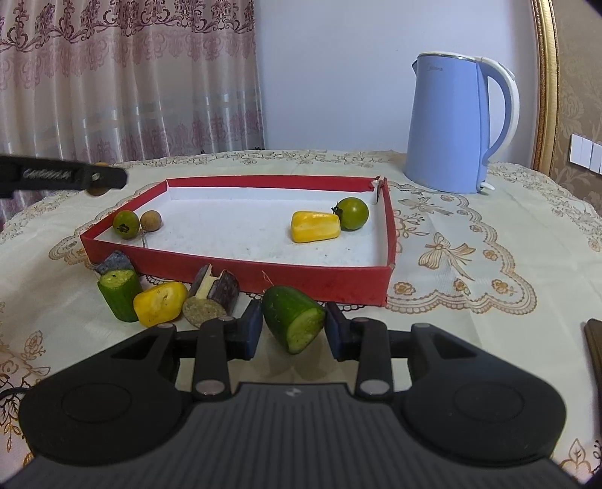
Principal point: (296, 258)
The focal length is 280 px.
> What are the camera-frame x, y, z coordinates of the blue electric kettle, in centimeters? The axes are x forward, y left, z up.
(38.1, -25.1, 13.5)
